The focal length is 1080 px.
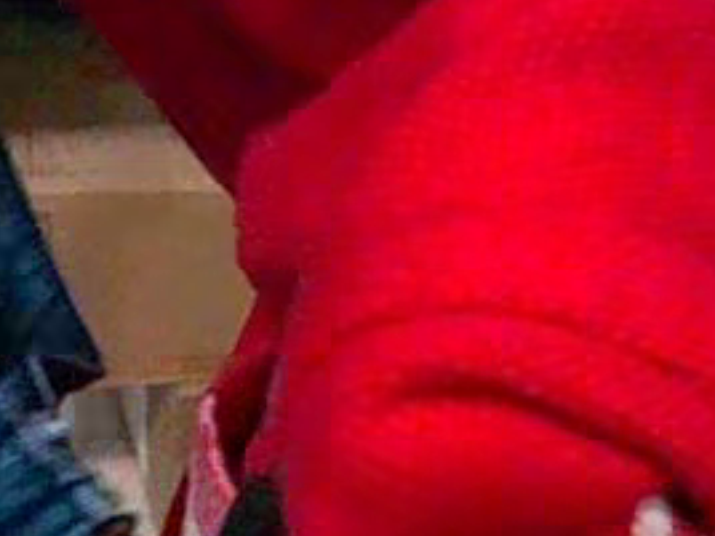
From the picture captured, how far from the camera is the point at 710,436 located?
0.057 meters

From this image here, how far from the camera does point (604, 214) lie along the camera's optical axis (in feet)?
0.205

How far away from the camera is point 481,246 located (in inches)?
2.43

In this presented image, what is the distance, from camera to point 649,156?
0.065 metres

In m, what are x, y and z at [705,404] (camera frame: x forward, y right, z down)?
(0.058, 0.018, 0.007)

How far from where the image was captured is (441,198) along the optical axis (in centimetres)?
6.5

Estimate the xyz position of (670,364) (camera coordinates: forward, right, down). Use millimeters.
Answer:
(58, 16, 5)

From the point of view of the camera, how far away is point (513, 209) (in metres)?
0.063

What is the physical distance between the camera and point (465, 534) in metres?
0.057

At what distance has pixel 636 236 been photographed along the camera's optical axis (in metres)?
0.062

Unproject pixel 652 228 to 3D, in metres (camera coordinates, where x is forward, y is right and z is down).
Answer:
(0.063, 0.017, -0.002)

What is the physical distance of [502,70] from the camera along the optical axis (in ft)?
0.227
